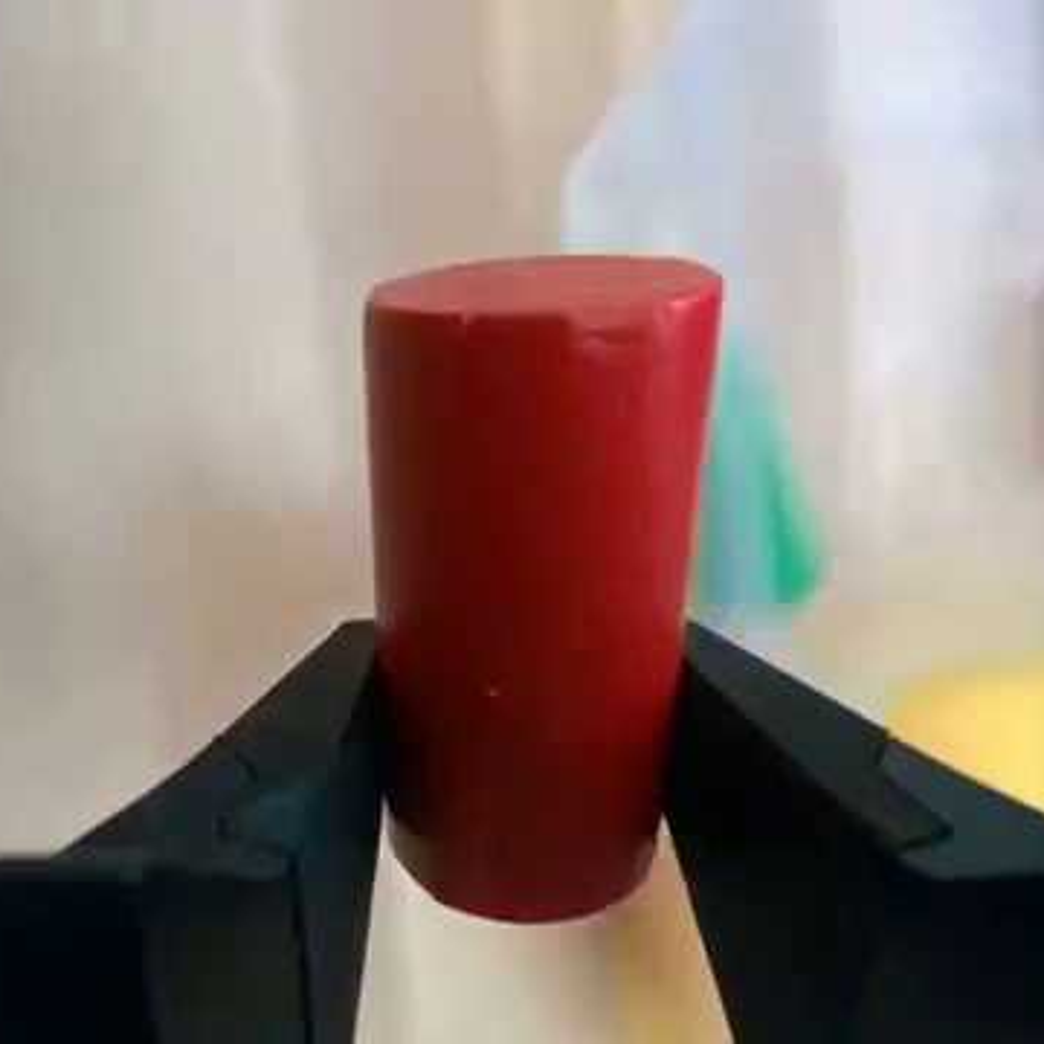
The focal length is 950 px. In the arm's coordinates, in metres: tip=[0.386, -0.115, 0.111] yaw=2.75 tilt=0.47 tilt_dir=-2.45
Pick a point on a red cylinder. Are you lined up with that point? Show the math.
Red cylinder: at (540, 581)
Where the gripper would land: (512, 682)
Gap right in the image ≈ -0.007 m (measured parallel to the ground, though from here the point appears right of the landing spot)
Gap up in the image ≈ 0.011 m
Image right, in the arm's axes = (cos(yaw), sin(yaw)) = (cos(2.75), sin(2.75)) = (-0.924, 0.382)
Image up, in the arm's axes = (-sin(yaw), cos(yaw)) = (-0.382, -0.924)
Move = gap right × image right + gap up × image up = -0.007 × (-0.924, 0.382) + 0.011 × (-0.382, -0.924) = (0.002, -0.013) m
Goal = tip + move = (0.386, -0.115) + (0.002, -0.013) = (0.388, -0.128) m
Distance to move = √(0.002² + (-0.013)²) = 0.013 m
Lined up (within 0.02 m)? 0.013 < 0.02, so yes
